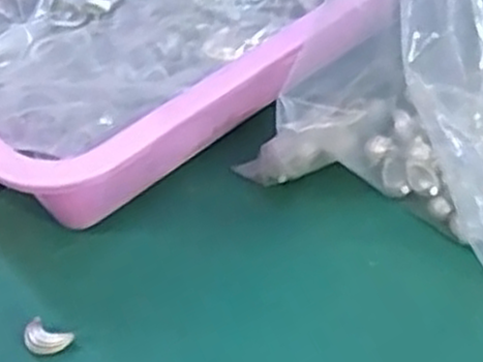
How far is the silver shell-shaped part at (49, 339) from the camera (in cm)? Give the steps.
Edge pixels: (25, 326), (70, 346)
Physical size ≈ 2.1 cm
Size in the image = √((70 - 25)² + (346 - 326)²) = 49 px
Focal length ≈ 780 px
Distance from the camera = focal length · physical size / size in the image = 780 · 2.1 / 49 = 33.4 cm
